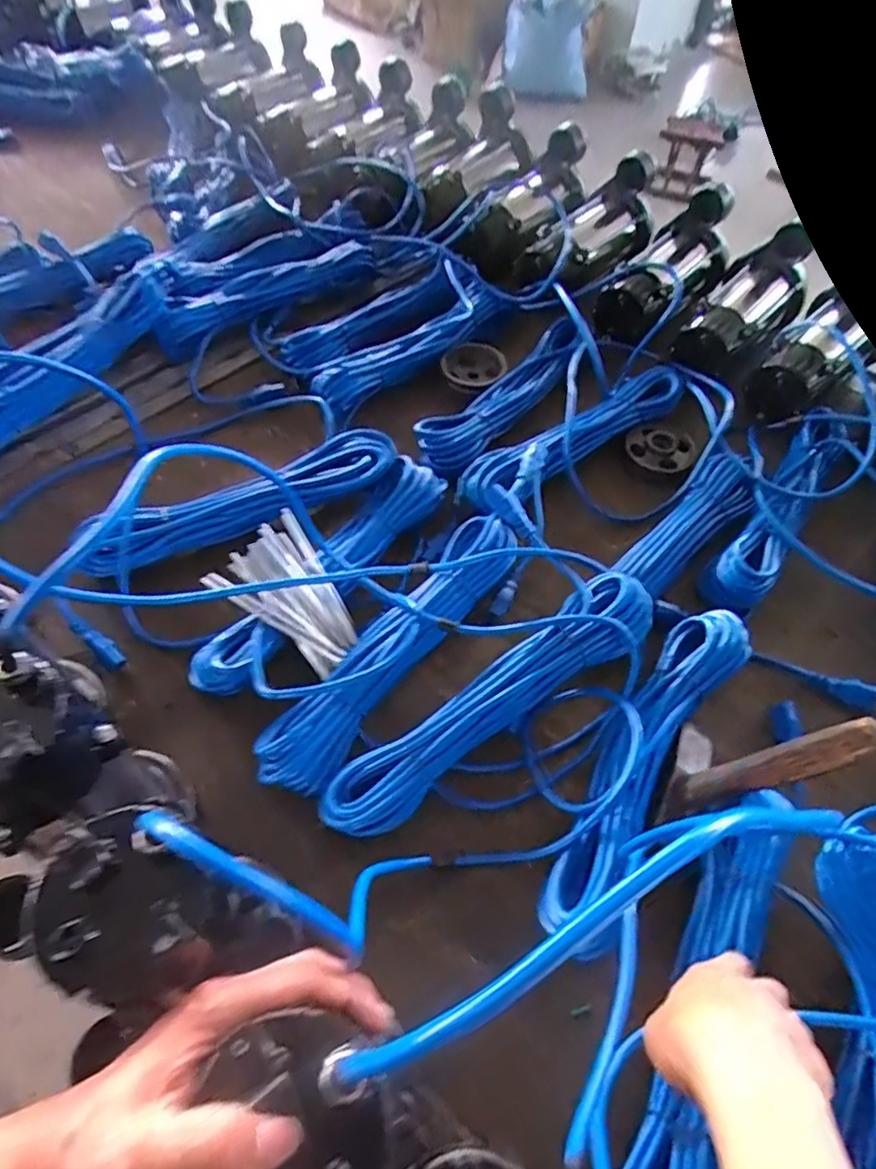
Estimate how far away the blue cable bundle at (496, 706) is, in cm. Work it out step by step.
Edges: (329, 827), (645, 589)
True size: about 35.8 cm
Size in the image = sqrt((645 - 329)^2 + (827 - 589)^2) = 396 px
Focal length: about 640 px
Distance from the camera = focal length * true size / size in the image = 640 * 35.8 / 396 = 57.9 cm
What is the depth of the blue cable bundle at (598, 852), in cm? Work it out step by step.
Edges: (725, 610), (542, 927)
True size: about 32.9 cm
Size in the image = sqrt((725 - 542)^2 + (927 - 610)^2) = 366 px
Distance from the camera = focal length * true size / size in the image = 640 * 32.9 / 366 = 57.5 cm
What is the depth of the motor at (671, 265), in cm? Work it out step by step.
Edges: (598, 336), (734, 202)
True size: about 28.2 cm
Size in the image = sqrt((734 - 598)^2 + (336 - 202)^2) = 191 px
Distance from the camera = focal length * true size / size in the image = 640 * 28.2 / 191 = 94.5 cm
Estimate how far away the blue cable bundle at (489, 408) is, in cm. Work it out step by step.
Edges: (425, 462), (572, 326)
True size: about 26.4 cm
Size in the image = sqrt((572 - 425)^2 + (462 - 326)^2) = 200 px
Distance from the camera = focal length * true size / size in the image = 640 * 26.4 / 200 = 84.5 cm
